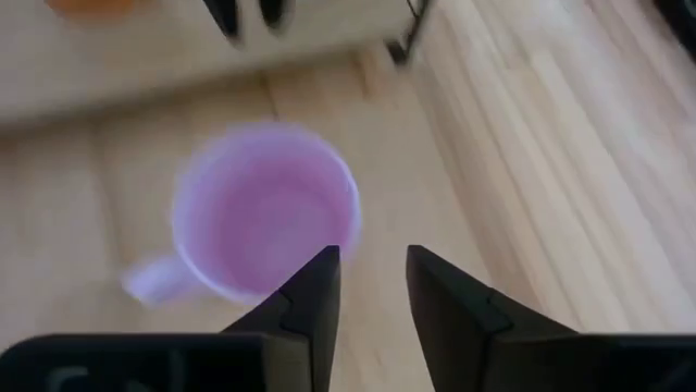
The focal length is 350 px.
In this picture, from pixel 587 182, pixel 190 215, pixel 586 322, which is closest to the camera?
pixel 190 215

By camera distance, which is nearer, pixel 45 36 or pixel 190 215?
pixel 190 215

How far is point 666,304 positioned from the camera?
10.33 inches

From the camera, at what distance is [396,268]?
0.25 m

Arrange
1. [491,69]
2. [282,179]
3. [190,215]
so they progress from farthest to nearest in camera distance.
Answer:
[491,69] > [282,179] > [190,215]

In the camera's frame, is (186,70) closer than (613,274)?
Yes

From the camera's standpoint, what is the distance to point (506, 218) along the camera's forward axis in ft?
0.89

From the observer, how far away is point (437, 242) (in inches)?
10.30

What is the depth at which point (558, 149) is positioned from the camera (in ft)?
0.96

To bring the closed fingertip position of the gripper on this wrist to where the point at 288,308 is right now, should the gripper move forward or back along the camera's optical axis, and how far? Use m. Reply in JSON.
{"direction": "back", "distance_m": 0.043}

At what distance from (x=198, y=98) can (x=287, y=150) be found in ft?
0.44

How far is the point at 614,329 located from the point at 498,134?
168 millimetres

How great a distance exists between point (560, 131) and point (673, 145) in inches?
4.04

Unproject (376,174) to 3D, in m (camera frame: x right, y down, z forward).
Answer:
(0.025, -0.019, 0.273)

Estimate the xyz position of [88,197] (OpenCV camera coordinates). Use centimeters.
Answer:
(-18.3, -0.1, 25.0)

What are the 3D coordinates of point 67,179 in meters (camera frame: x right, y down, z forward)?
(-0.200, -0.015, 0.253)

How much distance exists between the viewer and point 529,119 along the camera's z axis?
0.981ft

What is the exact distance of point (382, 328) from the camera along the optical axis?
9.50 inches

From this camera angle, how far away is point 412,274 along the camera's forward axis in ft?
0.33

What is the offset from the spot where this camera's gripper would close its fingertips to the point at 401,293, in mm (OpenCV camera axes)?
(30, 48, 140)

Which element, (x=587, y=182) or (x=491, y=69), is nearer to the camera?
(x=587, y=182)

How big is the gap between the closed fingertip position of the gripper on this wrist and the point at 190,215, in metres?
0.10

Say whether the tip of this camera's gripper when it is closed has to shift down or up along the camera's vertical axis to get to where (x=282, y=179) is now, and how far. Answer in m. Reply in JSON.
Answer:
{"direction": "up", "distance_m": 0.031}

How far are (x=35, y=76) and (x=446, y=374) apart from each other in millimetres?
292

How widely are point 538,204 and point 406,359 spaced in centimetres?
15.8

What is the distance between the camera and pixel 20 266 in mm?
234

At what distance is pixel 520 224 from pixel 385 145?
12.1 cm
